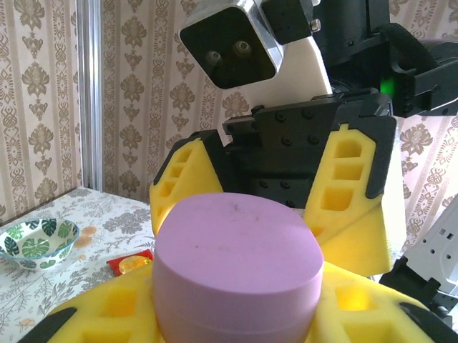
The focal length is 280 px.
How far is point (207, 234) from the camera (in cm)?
6.5
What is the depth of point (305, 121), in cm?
14.9
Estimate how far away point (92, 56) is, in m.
0.705
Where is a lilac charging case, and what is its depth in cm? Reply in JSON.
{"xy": [237, 271], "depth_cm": 5.4}
